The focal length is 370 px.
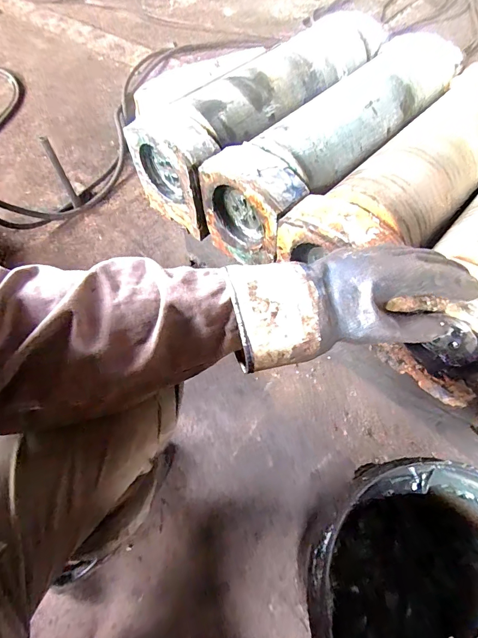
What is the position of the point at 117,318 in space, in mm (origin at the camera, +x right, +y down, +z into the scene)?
(-102, -1, 308)

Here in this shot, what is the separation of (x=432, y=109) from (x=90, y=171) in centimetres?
101.1

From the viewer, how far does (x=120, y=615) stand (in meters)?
0.651

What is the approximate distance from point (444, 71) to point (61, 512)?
0.877 m

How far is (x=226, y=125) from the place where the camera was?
1.864ft

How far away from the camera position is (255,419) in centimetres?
81.0

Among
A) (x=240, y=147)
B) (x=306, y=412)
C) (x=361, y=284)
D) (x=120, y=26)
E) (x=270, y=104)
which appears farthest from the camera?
(x=120, y=26)

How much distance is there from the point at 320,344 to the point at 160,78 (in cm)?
136.1

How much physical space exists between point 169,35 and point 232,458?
162.9 cm

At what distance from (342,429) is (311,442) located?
0.247 ft

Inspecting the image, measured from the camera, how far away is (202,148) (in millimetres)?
538

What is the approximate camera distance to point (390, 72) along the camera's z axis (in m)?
0.604

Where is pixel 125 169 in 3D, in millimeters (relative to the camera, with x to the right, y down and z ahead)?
(-362, -477, 1162)

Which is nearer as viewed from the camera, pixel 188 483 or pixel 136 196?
pixel 188 483

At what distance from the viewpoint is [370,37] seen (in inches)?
26.93

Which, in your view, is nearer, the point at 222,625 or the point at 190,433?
the point at 222,625

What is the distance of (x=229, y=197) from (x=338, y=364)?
1.636 feet

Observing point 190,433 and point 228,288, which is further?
point 190,433

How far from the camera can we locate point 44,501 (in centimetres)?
35.0

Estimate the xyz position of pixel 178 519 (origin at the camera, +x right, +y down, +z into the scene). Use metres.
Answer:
(-0.117, 0.387, 0.720)

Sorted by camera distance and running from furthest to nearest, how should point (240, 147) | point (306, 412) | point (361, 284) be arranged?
point (306, 412)
point (240, 147)
point (361, 284)

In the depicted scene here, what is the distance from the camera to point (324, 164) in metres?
0.527

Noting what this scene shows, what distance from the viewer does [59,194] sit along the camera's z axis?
3.635 feet
